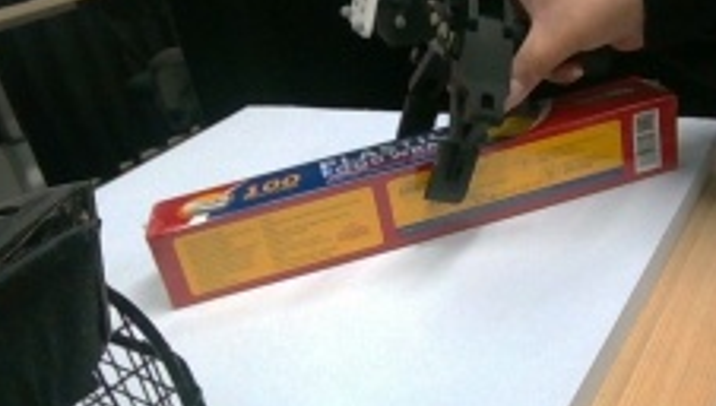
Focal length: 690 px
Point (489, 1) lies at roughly 37.9 cm from the camera.
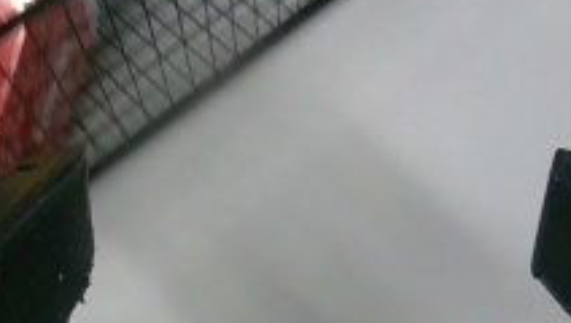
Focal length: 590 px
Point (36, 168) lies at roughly 8.3 cm from the camera.
